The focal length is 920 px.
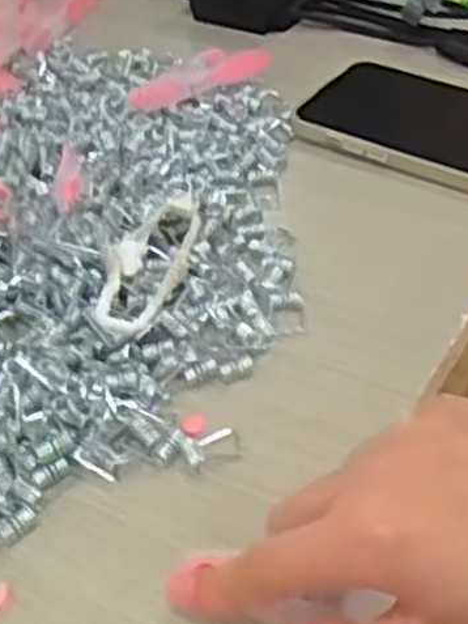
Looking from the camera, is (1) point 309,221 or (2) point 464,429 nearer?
(2) point 464,429

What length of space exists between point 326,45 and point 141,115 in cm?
13.9

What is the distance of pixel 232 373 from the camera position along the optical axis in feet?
1.213

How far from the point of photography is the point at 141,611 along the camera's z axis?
30.1 cm

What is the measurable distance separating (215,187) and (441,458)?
237mm

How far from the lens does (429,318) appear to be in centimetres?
38.7

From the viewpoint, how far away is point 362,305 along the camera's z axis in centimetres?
39.9

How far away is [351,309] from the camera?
39.8 cm

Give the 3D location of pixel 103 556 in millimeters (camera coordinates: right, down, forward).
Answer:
(-45, 86, 320)

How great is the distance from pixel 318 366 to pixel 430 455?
0.395 ft

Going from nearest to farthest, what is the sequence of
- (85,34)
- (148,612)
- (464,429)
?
1. (464,429)
2. (148,612)
3. (85,34)

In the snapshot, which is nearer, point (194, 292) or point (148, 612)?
point (148, 612)

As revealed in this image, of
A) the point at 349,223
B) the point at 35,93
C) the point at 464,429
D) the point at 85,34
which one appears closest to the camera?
the point at 464,429

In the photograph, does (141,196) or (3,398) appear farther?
(141,196)

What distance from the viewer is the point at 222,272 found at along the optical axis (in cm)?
41.2

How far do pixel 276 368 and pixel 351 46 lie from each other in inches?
10.89

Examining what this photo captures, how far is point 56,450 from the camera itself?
13.59 inches

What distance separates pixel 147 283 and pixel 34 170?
118 millimetres

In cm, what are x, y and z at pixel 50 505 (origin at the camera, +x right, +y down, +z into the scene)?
(-6.7, 7.1, 33.7)

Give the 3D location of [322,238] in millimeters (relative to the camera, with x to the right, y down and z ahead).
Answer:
(42, -34, 434)

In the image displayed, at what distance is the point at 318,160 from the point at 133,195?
3.87 inches

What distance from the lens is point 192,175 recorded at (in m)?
0.466

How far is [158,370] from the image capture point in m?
0.373
